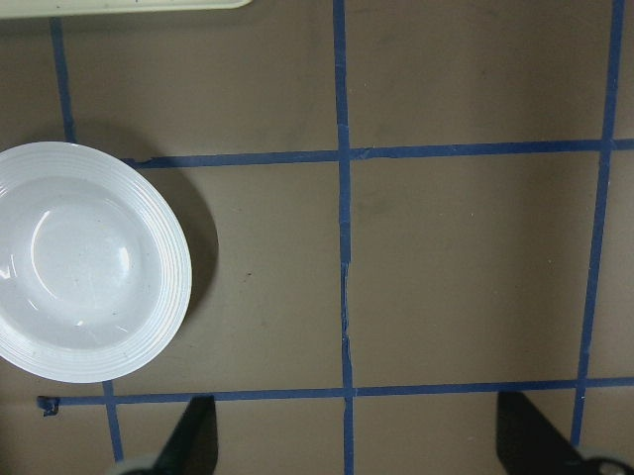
Input: Is the fingertip distance to the plate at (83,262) shorter than 60 cm? Yes or no?
Output: Yes.
